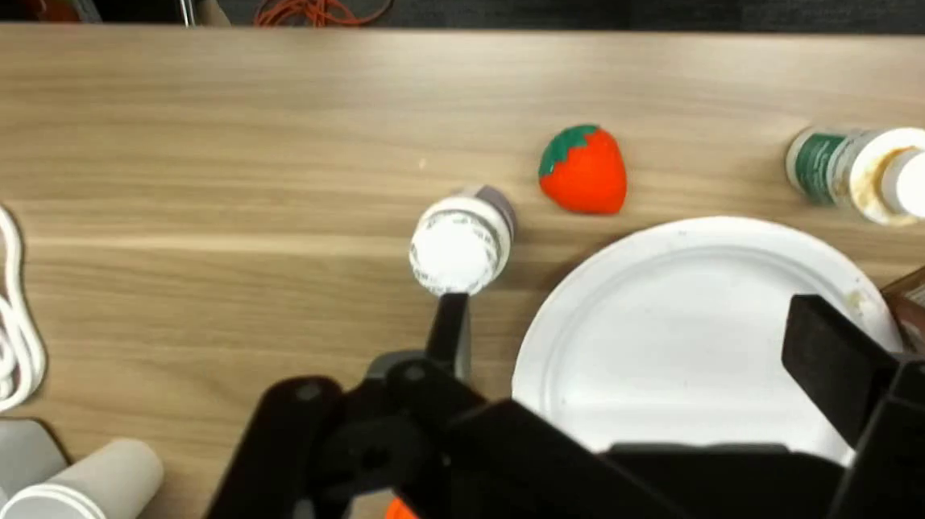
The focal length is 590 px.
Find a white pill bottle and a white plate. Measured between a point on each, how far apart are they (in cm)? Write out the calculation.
White pill bottle: pixel (886, 174), depth ≈ 24.0 cm
White plate: pixel (649, 367), depth ≈ 35.1 cm
Difference in the image plane ≈ 12.6 cm
Depth difference = 35.1 - 24.0 = 11.1 cm
Total distance = √(difference in the image plane² + depth difference²) = √(12.6² + 11.1²) = 16.8 cm
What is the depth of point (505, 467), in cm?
8.4
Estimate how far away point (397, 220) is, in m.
0.34
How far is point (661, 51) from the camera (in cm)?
31.7
